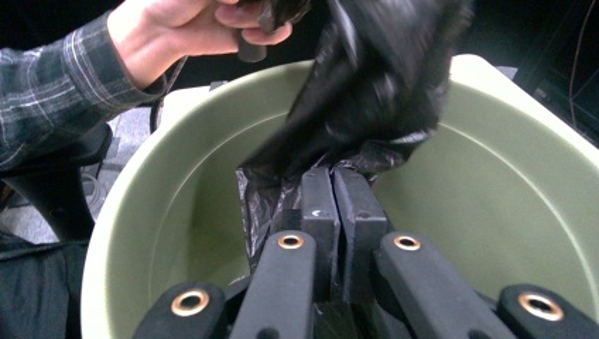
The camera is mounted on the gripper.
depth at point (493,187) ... 186 mm
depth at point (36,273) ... 357 mm
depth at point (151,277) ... 136 mm
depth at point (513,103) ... 166 mm
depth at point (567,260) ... 142 mm
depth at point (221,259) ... 212 mm
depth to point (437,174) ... 211 mm
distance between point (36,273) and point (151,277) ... 337 mm
